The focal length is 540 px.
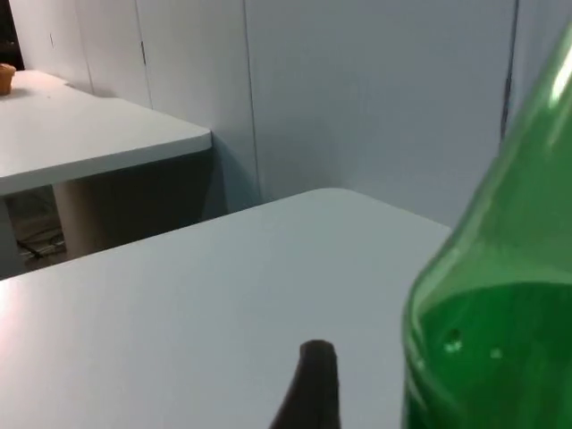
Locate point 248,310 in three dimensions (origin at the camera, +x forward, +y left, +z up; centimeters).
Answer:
(39.1, 2.7, -5.8)

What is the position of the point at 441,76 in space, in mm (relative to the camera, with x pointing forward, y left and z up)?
(463, -132, 130)

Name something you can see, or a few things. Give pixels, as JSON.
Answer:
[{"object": "bottle", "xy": [500, 340]}]

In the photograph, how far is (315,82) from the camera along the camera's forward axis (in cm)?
59.8

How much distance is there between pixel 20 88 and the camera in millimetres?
1392

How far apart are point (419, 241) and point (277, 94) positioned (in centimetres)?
28.3

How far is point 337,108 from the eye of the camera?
0.58 metres

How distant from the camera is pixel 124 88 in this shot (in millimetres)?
1097

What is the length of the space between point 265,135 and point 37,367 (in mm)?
441

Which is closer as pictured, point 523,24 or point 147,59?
point 523,24

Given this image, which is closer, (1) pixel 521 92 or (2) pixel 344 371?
(2) pixel 344 371

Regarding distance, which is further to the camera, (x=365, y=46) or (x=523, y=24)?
(x=365, y=46)

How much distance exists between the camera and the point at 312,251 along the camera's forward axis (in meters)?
0.47

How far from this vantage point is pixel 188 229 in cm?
52.6

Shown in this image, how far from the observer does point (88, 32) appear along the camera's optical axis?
3.854 feet

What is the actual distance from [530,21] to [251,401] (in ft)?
1.06

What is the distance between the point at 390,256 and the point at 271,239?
0.360 ft

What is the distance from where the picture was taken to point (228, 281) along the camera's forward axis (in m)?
0.43
